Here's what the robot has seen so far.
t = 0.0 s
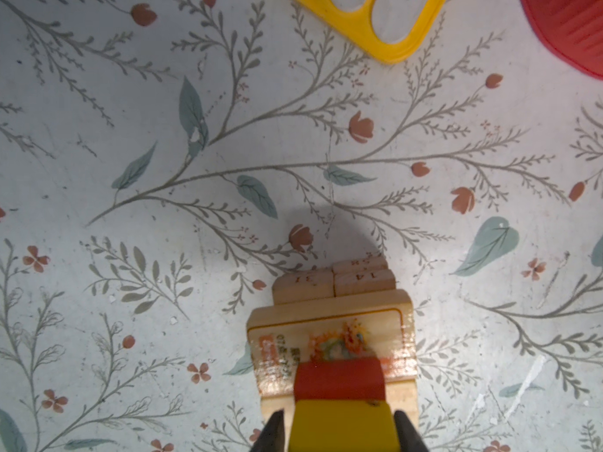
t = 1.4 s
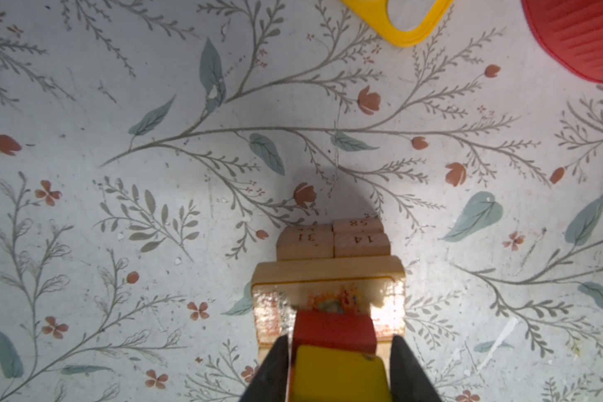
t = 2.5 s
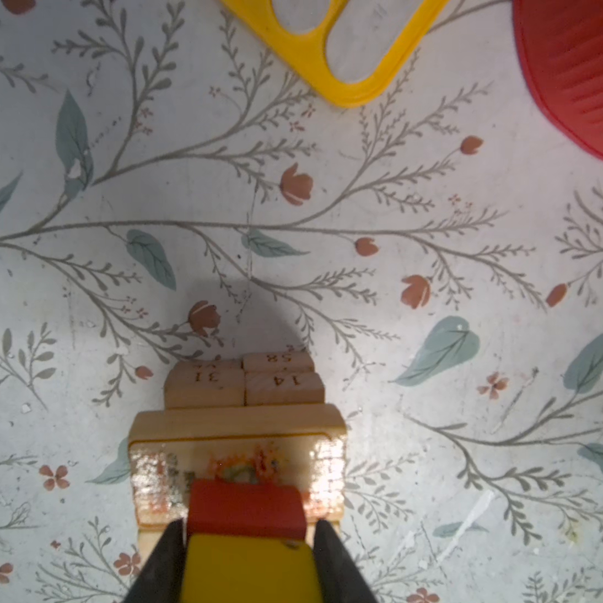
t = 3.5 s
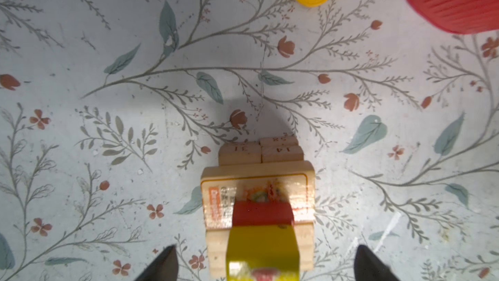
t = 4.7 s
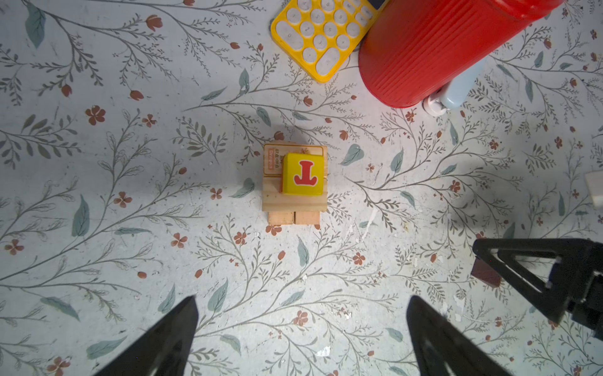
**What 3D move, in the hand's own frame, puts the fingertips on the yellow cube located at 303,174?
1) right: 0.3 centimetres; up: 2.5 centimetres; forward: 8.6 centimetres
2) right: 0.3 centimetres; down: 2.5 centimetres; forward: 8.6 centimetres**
1

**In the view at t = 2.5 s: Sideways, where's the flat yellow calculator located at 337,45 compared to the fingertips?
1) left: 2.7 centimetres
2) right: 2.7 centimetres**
2

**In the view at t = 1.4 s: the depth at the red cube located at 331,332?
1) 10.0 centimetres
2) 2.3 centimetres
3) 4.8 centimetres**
1

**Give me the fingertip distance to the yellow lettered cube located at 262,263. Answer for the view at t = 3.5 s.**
0.3 centimetres.

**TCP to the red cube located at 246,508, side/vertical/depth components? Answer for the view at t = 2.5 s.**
Right: 0.1 centimetres; up: 0.7 centimetres; forward: 0.5 centimetres.

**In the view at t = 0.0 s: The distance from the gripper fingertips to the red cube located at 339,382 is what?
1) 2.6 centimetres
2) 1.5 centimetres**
2

